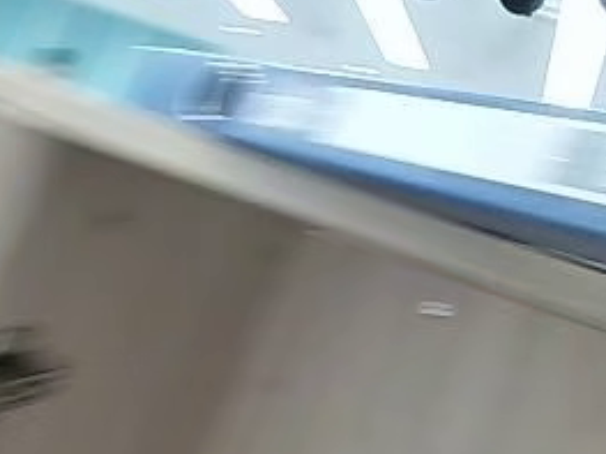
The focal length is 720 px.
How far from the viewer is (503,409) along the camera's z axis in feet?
1.878

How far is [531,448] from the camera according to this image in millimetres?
564

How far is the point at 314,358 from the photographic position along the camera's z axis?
618 mm

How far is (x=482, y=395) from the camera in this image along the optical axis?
1.900ft

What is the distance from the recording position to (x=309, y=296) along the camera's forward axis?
2.077ft

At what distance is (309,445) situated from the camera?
0.619 meters

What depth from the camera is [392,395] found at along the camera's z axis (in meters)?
0.599

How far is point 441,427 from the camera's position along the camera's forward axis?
0.587 meters

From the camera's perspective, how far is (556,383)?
563mm
